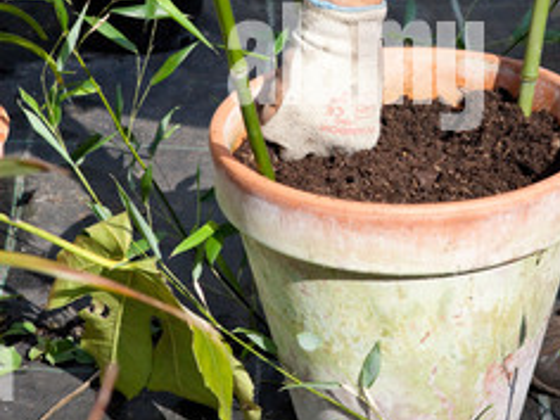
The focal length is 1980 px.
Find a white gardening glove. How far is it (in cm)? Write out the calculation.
Position in the image: (328, 81)
Edge pixels: (309, 153), (350, 8)
Span in the image = sqrt((350 - 309)^2 + (153 - 8)^2) = 151 px
Physical span ≈ 13.4 cm
Distance = focal length * physical span / span in the image = 1980 * 13.4 / 151 = 175.7 cm
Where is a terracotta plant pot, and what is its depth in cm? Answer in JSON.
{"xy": [414, 281], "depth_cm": 166.2}
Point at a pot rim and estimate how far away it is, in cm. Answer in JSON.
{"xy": [414, 210], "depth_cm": 162.1}
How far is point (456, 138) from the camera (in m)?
1.849
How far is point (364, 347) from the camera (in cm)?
170.8
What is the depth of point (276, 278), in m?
1.726
